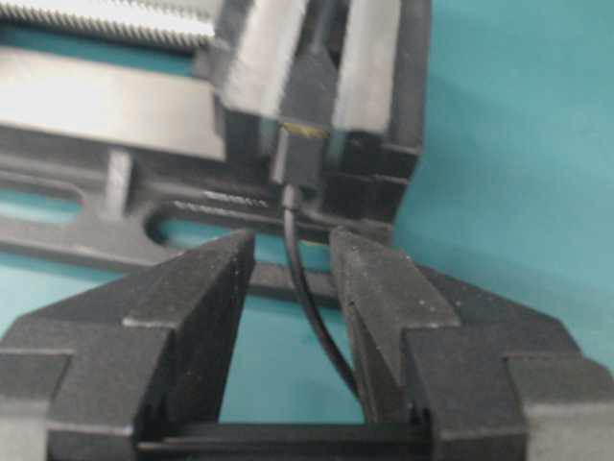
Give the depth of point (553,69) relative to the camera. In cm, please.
30
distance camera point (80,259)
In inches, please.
8
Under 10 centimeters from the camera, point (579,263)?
No
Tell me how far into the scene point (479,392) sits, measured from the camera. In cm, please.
7
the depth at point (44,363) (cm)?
8
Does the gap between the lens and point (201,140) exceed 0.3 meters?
No
